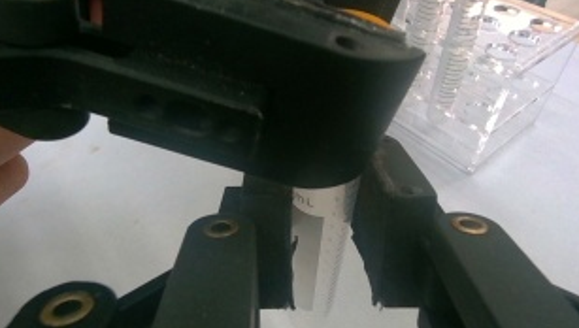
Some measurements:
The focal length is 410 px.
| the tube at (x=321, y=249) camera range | 0.09m |
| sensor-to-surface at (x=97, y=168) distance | 0.25m |
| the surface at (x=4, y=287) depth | 0.19m |
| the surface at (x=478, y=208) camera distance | 0.23m |
